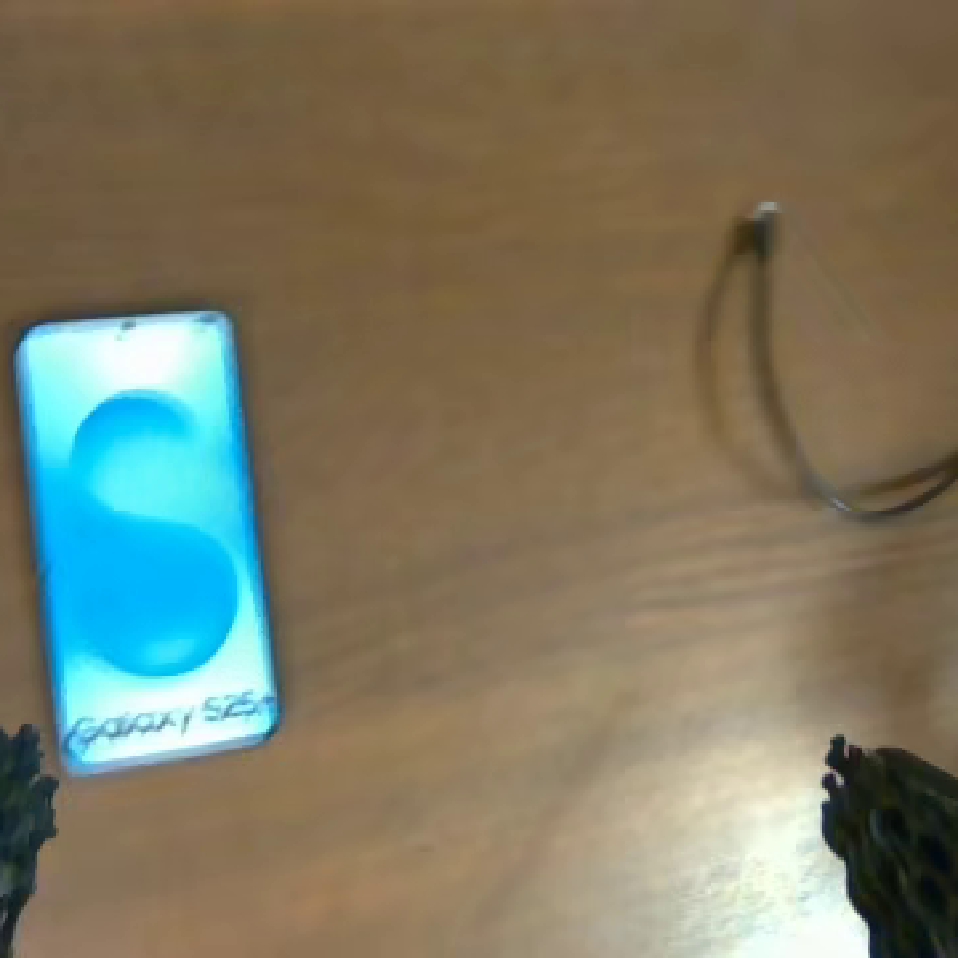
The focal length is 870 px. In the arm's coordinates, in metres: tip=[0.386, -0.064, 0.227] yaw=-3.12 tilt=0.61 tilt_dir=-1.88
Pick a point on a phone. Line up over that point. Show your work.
Phone: pixel (126, 381)
Spot straight below the gripper: (313, 641)
Error right in the image ≈ -0.070 m
Error up in the image ≈ 0.094 m
Image right, in the arm's axes = (cos(yaw), sin(yaw)) = (cos(-3.12), sin(-3.12)) = (-1.000, -0.022)
Image up, in the arm's axes = (-sin(yaw), cos(yaw)) = (0.022, -1.000)
Move = error right × image right + error up × image up = -0.070 × (-1.000, -0.022) + 0.094 × (0.022, -1.000) = (0.072, -0.092) m
Goal = tip + move = (0.386, -0.064) + (0.072, -0.092) = (0.458, -0.156) m
Length of the move = √(0.072² + (-0.092)²) = 0.117 m
Lined up already (within 0.02 m)? 0.117 ≥ 0.02, so no
